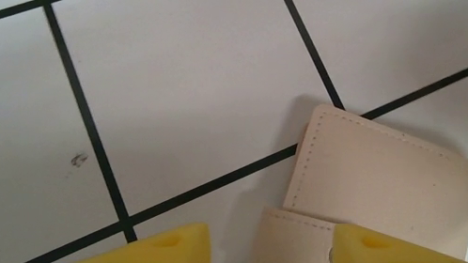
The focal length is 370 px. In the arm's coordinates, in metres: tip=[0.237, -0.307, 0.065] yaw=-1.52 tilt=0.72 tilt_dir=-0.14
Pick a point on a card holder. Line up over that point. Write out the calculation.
Card holder: pixel (381, 178)
Where the gripper would land: (246, 225)
Error right in the picture: about 0.051 m
Error up in the picture: about 0.018 m
Picture right, in the arm's axes = (cos(yaw), sin(yaw)) = (cos(-1.52), sin(-1.52)) = (0.051, -0.999)
Picture up, in the arm's axes = (-sin(yaw), cos(yaw)) = (0.999, 0.051)
Move = error right * picture right + error up * picture up = 0.051 * (0.051, -0.999) + 0.018 * (0.999, 0.051) = (0.021, -0.050) m
New position = tip + move = (0.237, -0.307) + (0.021, -0.050) = (0.258, -0.357) m
Length of the move = sqrt(0.021^2 + (-0.050)^2) = 0.054 m
Lined up before the move (within 0.02 m)? 0.054 >= 0.02, so no
